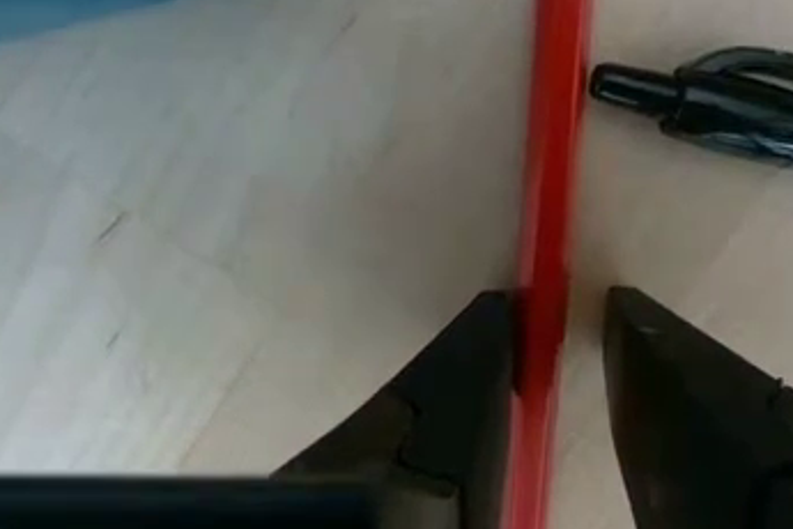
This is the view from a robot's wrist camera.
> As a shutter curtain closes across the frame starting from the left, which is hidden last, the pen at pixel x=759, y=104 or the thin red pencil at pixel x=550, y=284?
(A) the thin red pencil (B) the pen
B
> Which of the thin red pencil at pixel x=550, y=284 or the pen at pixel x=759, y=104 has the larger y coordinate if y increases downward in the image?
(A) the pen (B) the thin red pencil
B
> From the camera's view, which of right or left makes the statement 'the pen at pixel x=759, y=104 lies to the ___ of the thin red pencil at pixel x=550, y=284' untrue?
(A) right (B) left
B
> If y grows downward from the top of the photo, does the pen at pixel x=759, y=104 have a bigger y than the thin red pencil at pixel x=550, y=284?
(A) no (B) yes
A
